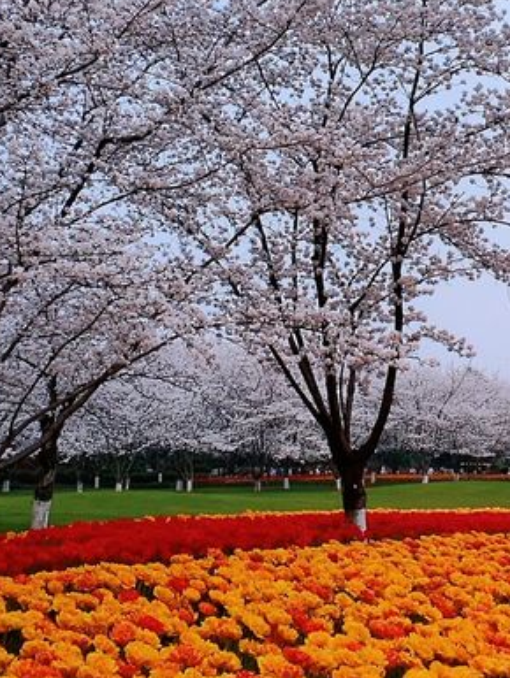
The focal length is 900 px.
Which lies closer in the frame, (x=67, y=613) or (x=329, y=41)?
(x=67, y=613)

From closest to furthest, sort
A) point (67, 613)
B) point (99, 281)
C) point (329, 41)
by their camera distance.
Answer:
point (67, 613) < point (99, 281) < point (329, 41)

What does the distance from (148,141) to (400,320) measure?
4.89 metres

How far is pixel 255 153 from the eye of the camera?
10.8m

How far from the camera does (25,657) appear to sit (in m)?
3.81

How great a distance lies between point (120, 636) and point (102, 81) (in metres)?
6.29

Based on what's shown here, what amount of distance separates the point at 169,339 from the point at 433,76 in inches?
246

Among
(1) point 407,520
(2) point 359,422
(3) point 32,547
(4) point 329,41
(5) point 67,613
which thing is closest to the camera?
(5) point 67,613

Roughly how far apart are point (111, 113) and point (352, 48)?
17.8ft

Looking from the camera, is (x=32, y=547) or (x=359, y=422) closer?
(x=32, y=547)

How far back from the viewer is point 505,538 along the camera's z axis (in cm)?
839

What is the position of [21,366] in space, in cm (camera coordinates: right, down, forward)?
(-530, 53, 2175)

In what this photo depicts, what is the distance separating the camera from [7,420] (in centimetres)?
2750

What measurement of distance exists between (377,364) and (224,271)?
6.78 ft

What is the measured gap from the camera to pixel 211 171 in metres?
9.22

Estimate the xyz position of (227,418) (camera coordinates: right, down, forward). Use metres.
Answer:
(-1.49, 4.51, 54.73)

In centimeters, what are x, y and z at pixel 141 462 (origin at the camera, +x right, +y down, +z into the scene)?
(-695, 751, 5951)

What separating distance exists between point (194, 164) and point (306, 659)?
8004 mm

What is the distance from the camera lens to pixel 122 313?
8.86m

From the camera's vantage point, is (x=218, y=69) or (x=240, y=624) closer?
(x=240, y=624)

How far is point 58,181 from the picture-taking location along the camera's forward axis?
9063mm

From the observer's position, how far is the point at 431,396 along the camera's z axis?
58501 mm

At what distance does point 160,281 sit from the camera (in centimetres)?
876
